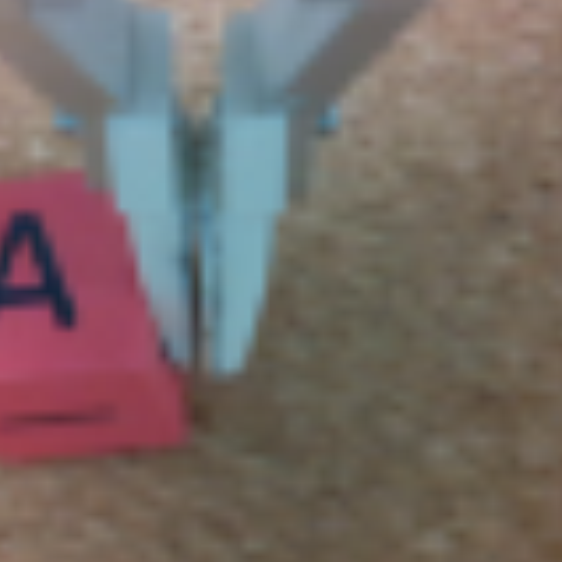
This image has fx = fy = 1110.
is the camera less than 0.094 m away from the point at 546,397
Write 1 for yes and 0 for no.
0
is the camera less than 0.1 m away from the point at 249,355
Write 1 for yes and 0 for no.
0
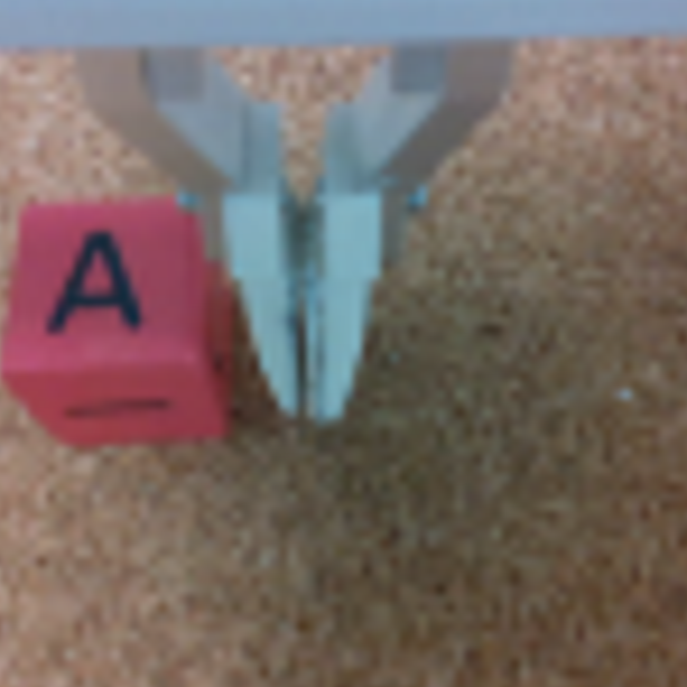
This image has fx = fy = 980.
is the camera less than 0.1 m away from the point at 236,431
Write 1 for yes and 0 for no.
0
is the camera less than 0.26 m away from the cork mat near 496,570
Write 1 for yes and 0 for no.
1
